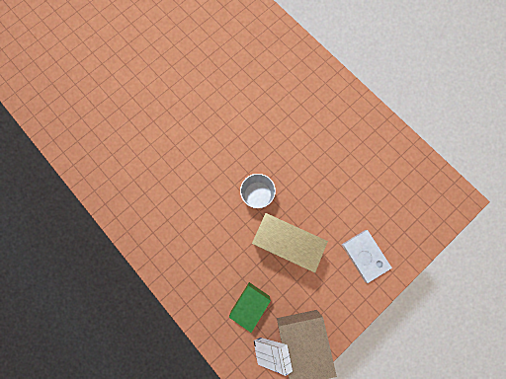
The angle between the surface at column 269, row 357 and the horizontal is 53°.
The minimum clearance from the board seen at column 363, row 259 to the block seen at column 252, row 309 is 208 mm.
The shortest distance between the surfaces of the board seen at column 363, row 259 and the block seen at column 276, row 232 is 63 mm.
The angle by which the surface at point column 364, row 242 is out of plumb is 90°.
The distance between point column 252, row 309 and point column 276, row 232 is 184 mm.
